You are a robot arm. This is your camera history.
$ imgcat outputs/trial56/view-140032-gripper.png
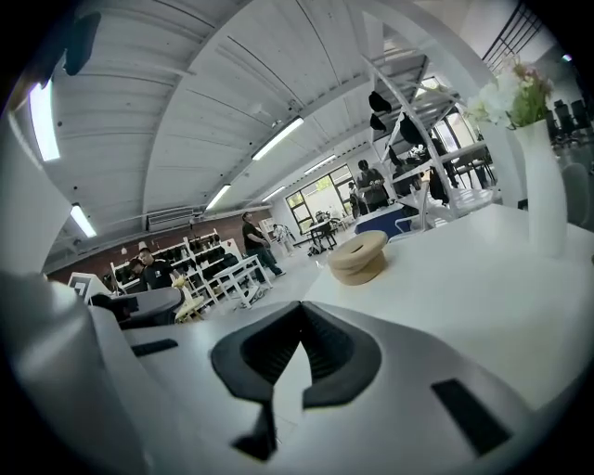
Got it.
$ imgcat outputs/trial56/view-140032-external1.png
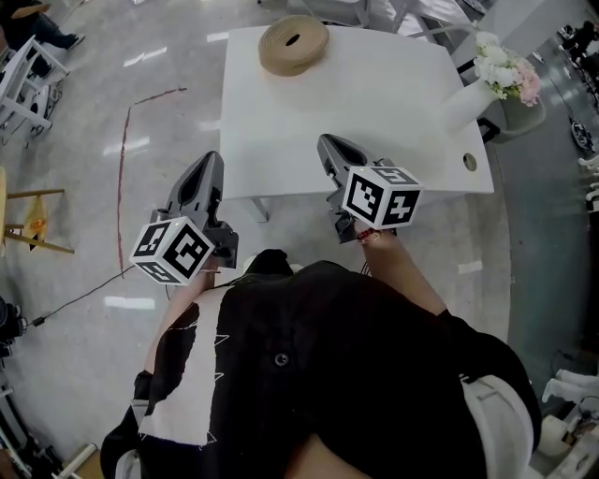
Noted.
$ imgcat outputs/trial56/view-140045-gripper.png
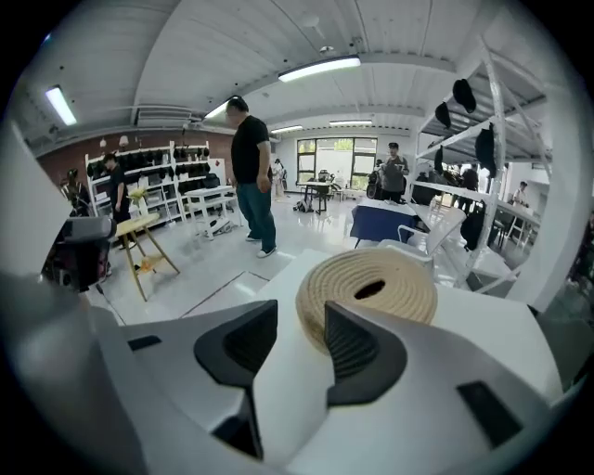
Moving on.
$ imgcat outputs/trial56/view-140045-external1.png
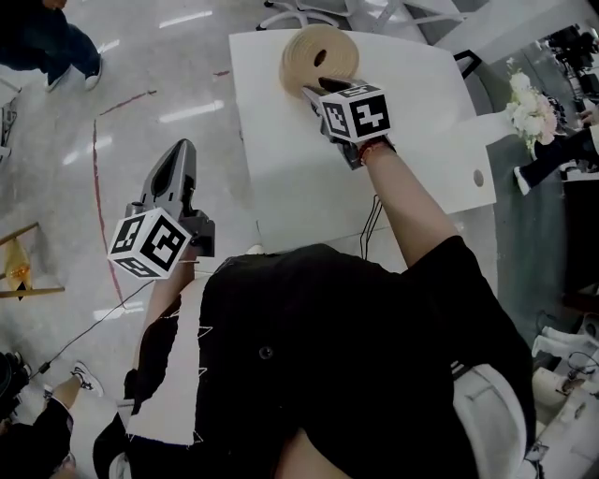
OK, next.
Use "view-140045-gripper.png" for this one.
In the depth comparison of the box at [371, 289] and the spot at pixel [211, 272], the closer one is the box at [371, 289].
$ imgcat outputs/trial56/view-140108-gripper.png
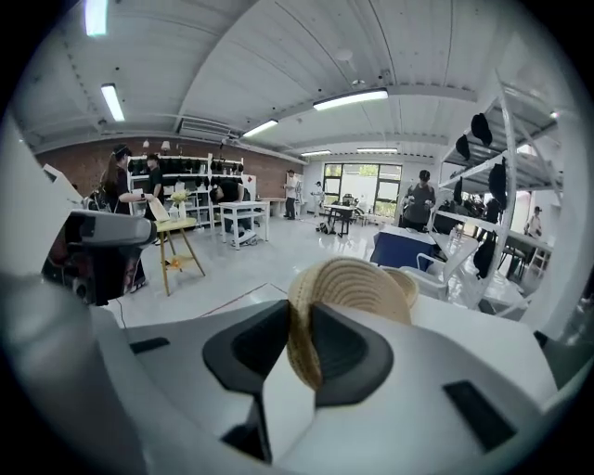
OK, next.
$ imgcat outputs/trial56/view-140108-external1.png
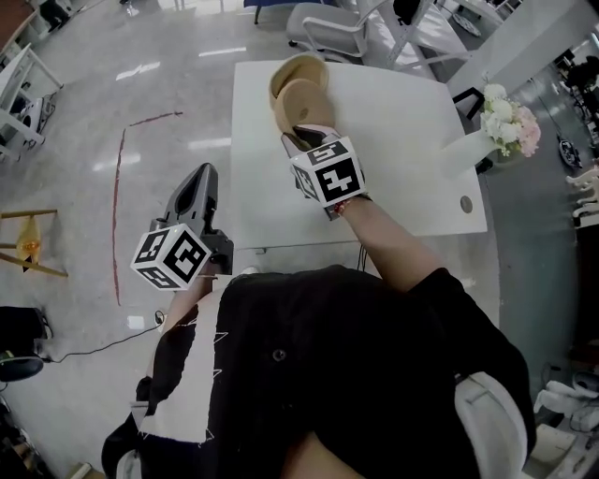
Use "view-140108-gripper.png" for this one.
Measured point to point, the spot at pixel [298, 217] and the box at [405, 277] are 17.0 feet apart.
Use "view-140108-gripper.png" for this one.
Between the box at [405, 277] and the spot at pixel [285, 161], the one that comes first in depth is the box at [405, 277].
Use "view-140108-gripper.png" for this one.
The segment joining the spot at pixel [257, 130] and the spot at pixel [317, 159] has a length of 11.4 feet.
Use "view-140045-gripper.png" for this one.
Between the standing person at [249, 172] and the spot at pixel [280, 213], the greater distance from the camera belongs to the spot at pixel [280, 213].
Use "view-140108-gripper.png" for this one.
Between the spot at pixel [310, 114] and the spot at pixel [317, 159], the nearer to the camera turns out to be the spot at pixel [310, 114].
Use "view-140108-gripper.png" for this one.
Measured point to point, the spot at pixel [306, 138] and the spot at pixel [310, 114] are 5.3 feet apart.
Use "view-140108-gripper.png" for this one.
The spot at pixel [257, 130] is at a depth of 9.4 feet.
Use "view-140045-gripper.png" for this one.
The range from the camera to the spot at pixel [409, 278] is 0.6 feet.
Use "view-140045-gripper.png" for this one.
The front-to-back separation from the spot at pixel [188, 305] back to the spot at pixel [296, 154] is 15.3 feet.
